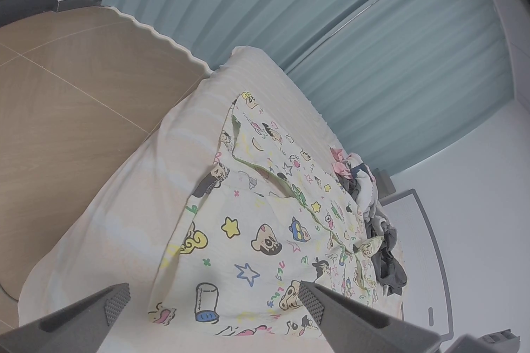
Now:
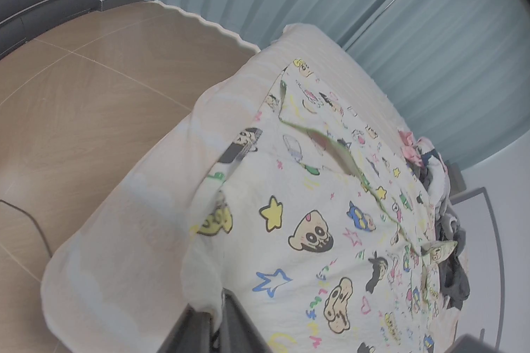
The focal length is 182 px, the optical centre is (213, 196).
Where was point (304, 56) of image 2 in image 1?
[251, 87]
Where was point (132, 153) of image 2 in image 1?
[79, 171]
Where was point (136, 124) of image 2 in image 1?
[82, 140]
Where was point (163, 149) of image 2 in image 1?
[132, 189]
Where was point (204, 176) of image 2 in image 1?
[173, 215]
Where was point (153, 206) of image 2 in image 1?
[133, 245]
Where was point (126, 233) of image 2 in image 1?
[112, 272]
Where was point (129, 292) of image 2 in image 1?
[127, 323]
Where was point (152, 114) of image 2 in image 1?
[99, 129]
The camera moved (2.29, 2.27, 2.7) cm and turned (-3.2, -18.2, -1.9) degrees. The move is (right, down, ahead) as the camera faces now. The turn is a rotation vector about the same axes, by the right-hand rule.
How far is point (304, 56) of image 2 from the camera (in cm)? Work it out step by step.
Same point in image 1: (251, 87)
Lens distortion: too large to triangulate
Depth by eye ≈ 36.3 cm
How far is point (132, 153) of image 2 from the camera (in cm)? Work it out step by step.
Same point in image 1: (79, 171)
Lens distortion: too large to triangulate
Depth by eye ≈ 56.8 cm
